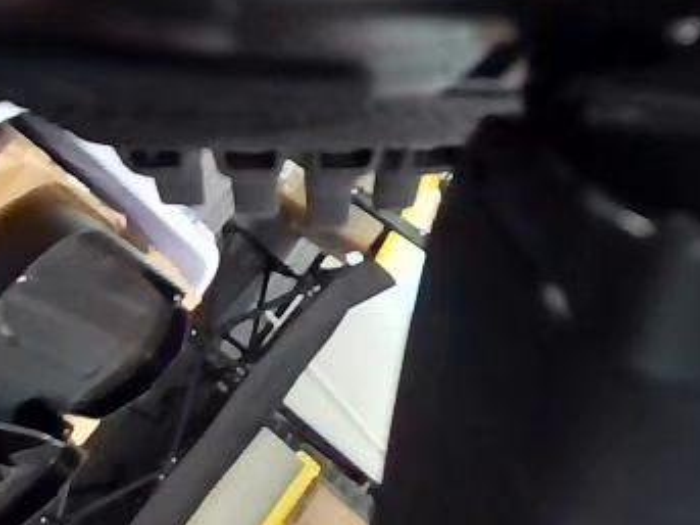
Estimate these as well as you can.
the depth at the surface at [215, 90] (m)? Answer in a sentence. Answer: The camera is 0.059 m from the surface at [215, 90].
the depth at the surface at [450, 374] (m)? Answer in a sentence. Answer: The camera is 0.061 m from the surface at [450, 374].
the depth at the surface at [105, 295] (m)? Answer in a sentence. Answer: The camera is 0.471 m from the surface at [105, 295].
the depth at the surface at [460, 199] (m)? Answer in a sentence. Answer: The camera is 0.061 m from the surface at [460, 199].
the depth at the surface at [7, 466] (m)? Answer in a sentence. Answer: The camera is 0.454 m from the surface at [7, 466].
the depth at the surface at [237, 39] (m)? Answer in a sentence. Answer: The camera is 0.052 m from the surface at [237, 39].
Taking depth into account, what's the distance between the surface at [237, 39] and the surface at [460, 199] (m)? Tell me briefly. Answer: approx 0.026 m
